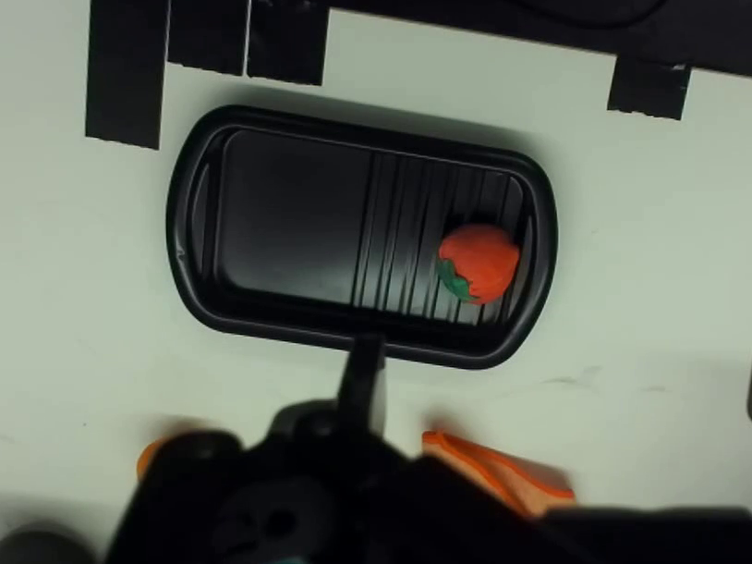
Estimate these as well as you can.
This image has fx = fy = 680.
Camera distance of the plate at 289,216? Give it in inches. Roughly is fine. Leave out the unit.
19
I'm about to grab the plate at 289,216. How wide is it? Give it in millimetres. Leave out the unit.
153
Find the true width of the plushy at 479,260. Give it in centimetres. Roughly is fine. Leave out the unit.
5
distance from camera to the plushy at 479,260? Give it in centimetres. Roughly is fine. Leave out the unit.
43
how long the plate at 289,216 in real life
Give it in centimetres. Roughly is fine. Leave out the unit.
26
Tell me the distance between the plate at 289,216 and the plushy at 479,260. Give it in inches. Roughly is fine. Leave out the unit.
6
